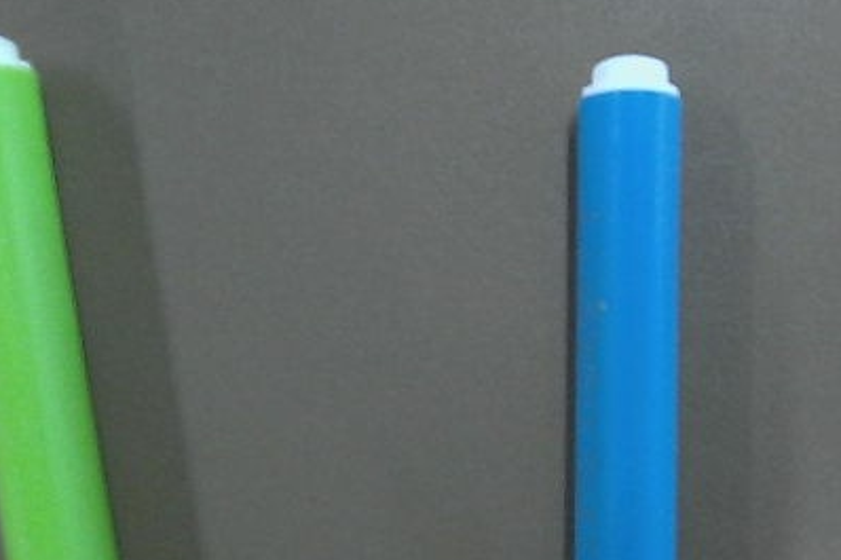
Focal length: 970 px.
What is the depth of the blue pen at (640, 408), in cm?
13.9
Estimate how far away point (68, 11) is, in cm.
15.4
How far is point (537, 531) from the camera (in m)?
0.153
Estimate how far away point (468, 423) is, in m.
0.153
